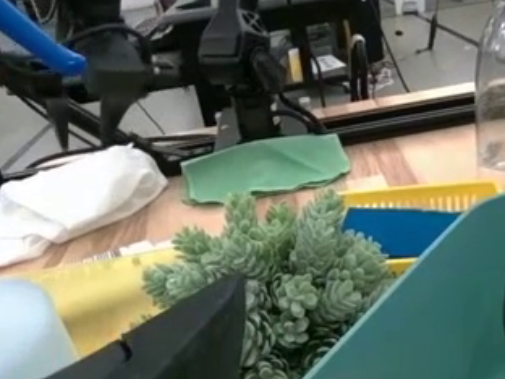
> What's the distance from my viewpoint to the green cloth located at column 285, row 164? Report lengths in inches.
25.3
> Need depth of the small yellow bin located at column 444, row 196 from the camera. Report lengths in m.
0.445
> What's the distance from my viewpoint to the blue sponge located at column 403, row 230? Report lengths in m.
0.401
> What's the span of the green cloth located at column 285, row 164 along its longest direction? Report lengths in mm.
198
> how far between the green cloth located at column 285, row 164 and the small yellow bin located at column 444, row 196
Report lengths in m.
0.252
